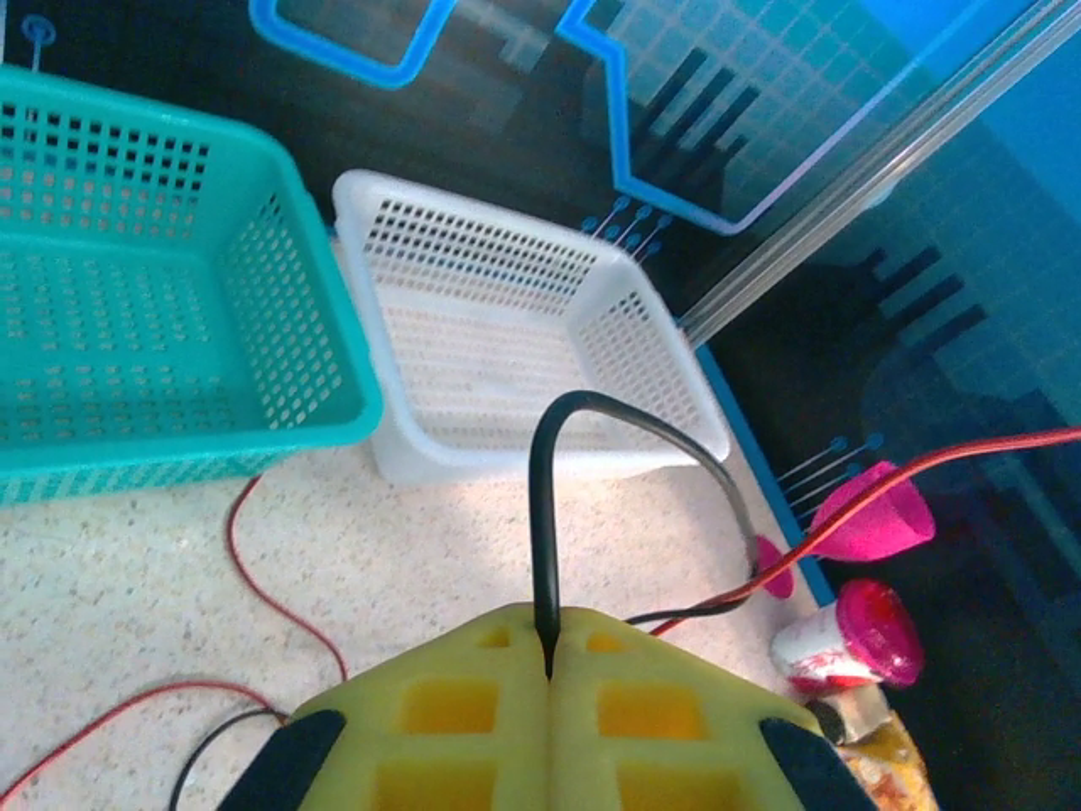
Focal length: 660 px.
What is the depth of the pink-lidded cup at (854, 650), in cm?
61.5
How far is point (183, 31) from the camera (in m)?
0.454
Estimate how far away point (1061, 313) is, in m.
0.638
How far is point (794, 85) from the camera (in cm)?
65.8
